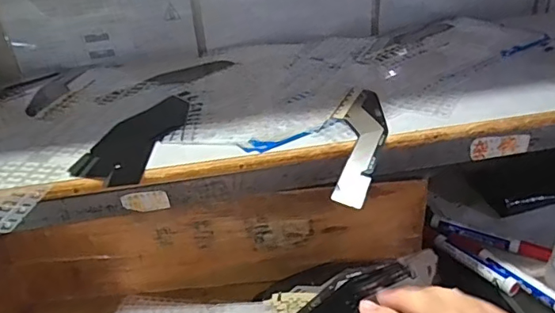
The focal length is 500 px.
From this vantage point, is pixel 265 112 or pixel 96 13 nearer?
pixel 265 112

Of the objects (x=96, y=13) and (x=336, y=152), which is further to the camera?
(x=96, y=13)

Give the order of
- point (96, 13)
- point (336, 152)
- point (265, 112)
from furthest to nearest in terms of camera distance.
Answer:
point (96, 13)
point (265, 112)
point (336, 152)

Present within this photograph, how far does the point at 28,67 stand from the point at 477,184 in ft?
2.018

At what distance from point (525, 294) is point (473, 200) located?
18.6 cm

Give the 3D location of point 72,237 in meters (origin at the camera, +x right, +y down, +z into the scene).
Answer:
(-0.206, 0.081, 0.504)

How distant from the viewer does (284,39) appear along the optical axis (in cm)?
63.6

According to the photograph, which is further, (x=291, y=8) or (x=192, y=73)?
(x=291, y=8)

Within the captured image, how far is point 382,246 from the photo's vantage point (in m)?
0.531

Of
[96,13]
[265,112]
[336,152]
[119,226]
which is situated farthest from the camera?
[96,13]

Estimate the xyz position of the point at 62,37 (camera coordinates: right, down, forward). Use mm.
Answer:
(-260, -143, 607)

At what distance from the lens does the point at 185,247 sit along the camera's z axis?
0.512 metres

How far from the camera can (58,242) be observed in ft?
1.667

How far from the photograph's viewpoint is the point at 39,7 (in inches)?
23.11

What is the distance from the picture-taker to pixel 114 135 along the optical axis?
44.1 centimetres

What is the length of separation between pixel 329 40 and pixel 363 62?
8.9 centimetres

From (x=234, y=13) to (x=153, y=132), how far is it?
0.809ft

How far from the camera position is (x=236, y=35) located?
0.626m

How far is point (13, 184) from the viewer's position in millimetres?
382

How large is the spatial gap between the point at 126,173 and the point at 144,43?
0.284 m

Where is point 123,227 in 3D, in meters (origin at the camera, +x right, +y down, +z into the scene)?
(-0.153, 0.071, 0.501)

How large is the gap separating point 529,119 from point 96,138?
36.5cm

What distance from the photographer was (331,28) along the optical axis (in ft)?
2.117
